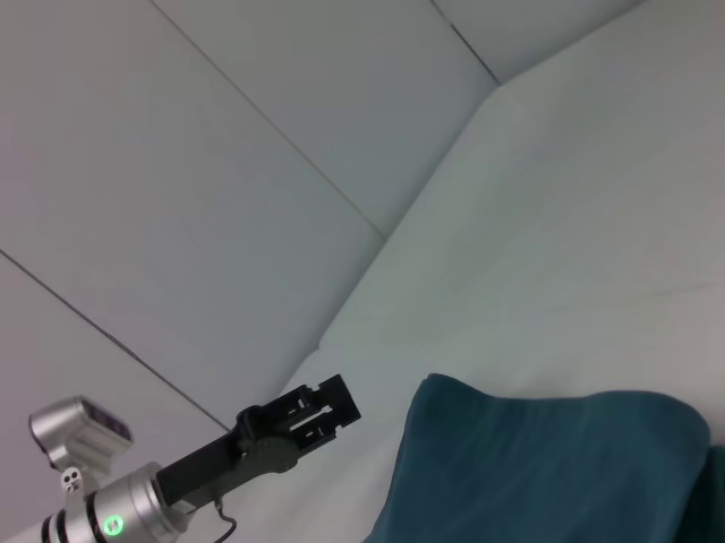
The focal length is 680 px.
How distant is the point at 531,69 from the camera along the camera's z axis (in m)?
1.146

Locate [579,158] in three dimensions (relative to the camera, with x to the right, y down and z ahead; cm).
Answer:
(23.0, -12.7, 75.6)

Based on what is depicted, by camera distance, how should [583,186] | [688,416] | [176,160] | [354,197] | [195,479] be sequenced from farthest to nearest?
[354,197], [176,160], [583,186], [195,479], [688,416]

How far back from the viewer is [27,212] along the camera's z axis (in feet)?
2.703

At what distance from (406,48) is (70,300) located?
66.3 cm

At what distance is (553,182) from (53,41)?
0.627 metres

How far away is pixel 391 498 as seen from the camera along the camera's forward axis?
0.543 meters

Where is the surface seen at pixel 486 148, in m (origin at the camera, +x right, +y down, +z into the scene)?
(0.175, -0.188, 1.024)

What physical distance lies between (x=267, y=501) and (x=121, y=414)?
0.784 feet

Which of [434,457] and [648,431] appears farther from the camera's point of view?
[434,457]

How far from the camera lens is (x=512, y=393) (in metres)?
0.539

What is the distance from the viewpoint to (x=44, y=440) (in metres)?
0.528

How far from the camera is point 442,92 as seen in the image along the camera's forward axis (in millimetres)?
1180

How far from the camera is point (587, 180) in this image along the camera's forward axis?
703 millimetres

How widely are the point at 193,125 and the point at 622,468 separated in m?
0.736

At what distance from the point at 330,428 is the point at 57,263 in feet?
1.552

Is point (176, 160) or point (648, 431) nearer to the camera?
point (648, 431)

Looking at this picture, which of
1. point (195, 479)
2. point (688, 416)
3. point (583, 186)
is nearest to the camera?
point (688, 416)

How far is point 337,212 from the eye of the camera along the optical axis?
1048mm

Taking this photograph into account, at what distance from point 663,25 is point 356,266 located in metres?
0.523

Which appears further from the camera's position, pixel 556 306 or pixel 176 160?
pixel 176 160

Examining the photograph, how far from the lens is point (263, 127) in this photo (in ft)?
3.270

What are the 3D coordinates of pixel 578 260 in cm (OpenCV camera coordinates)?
(18.4, -1.2, 60.6)
